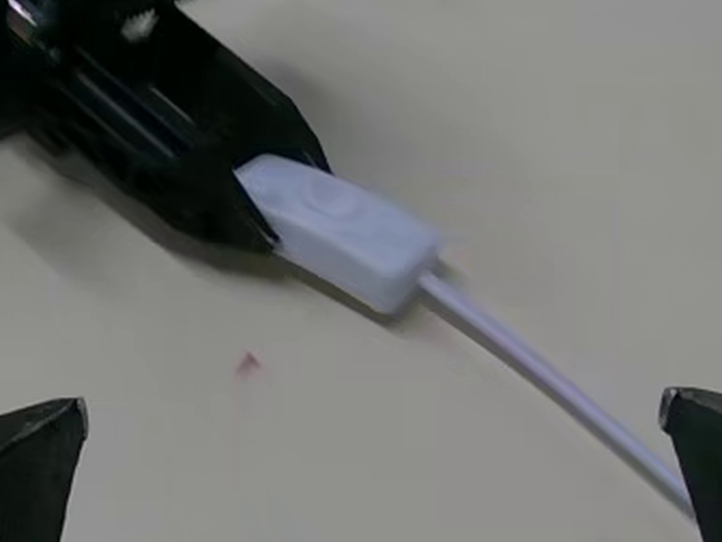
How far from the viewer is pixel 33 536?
8.0 cm

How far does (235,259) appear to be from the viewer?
0.248m

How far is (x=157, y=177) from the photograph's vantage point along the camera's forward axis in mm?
227

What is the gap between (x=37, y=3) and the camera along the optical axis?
0.709ft

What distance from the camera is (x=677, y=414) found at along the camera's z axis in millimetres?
104

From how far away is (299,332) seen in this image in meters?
0.231

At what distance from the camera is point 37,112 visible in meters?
0.240

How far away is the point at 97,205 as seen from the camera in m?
0.263

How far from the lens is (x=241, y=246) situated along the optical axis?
232 mm
